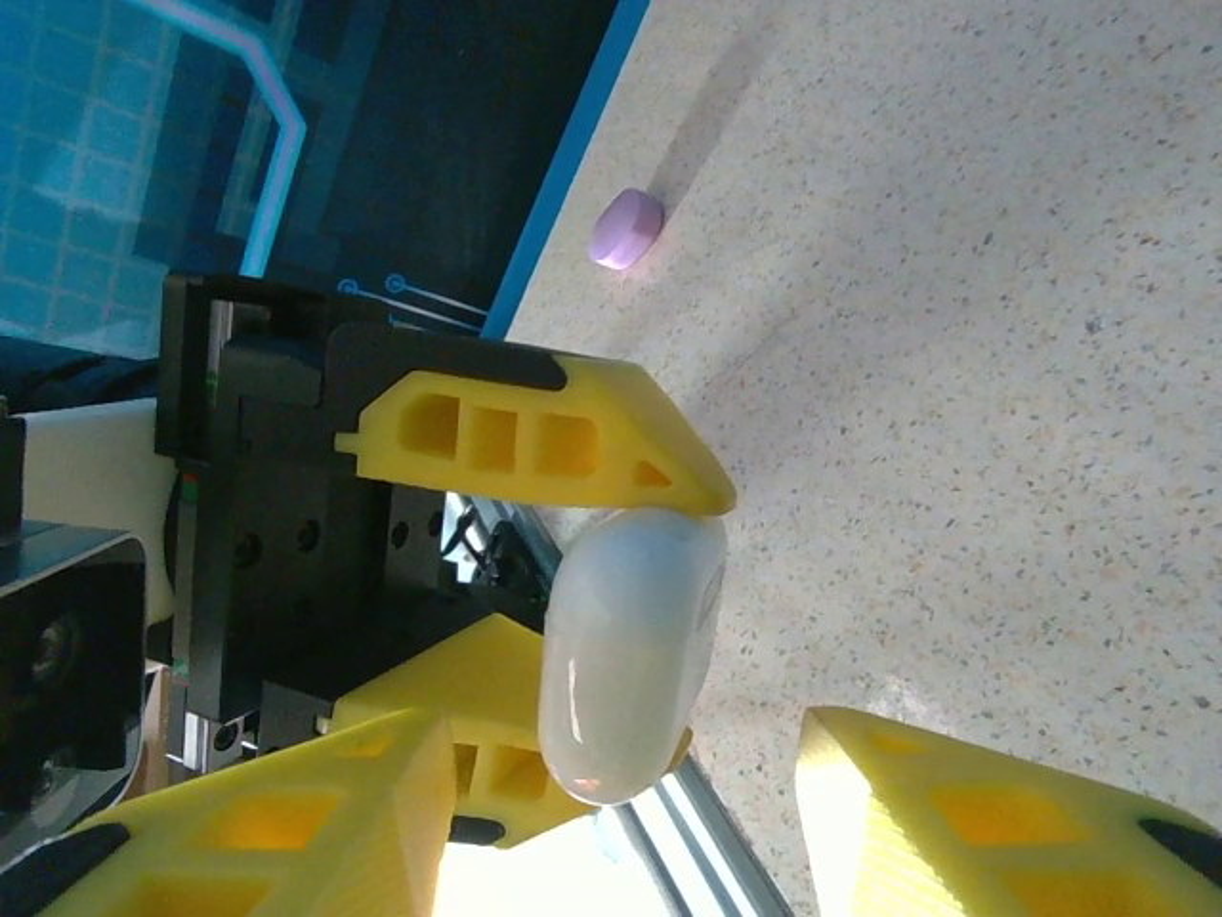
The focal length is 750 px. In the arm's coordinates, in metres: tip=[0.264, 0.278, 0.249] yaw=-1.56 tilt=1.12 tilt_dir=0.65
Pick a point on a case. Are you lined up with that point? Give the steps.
Case: pixel (634, 650)
Where the gripper would land if lowered straight down: (1217, 734)
Offset right in the picture ≈ -0.004 m
Offset up in the picture ≈ 0.012 m
Picture right, in the arm's axes = (cos(yaw), sin(yaw)) = (cos(-1.56), sin(-1.56)) = (0.011, -1.000)
Picture up, in the arm's axes = (-sin(yaw), cos(yaw)) = (1.000, 0.011)
Move = offset right × picture right + offset up × picture up = -0.004 × (0.011, -1.000) + 0.012 × (1.000, 0.011) = (0.012, 0.004) m
New position = tip + move = (0.264, 0.278) + (0.012, 0.004) = (0.276, 0.282) m
Distance to move = √(0.012² + 0.004²) = 0.013 m
Lined up (within 0.02 m)? 0.013 < 0.02, so yes
